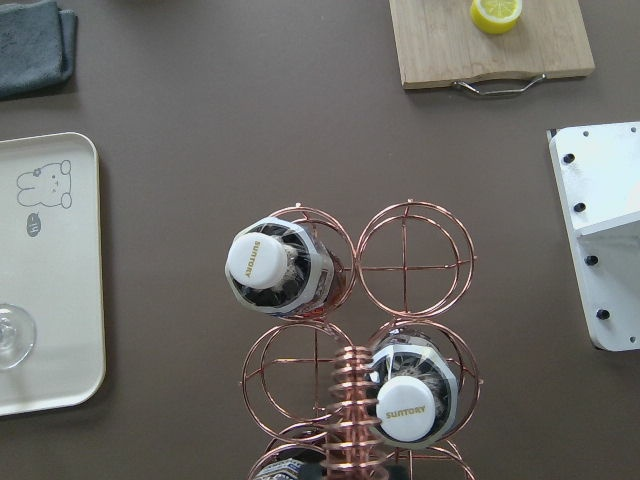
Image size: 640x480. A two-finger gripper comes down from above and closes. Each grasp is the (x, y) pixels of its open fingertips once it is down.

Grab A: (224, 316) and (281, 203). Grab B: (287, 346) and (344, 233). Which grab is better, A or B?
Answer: A

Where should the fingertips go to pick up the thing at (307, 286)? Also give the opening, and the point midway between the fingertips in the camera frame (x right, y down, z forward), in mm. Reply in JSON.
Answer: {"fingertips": [[262, 326], [293, 210]], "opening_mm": 85, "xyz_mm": [-29, 17, 324]}

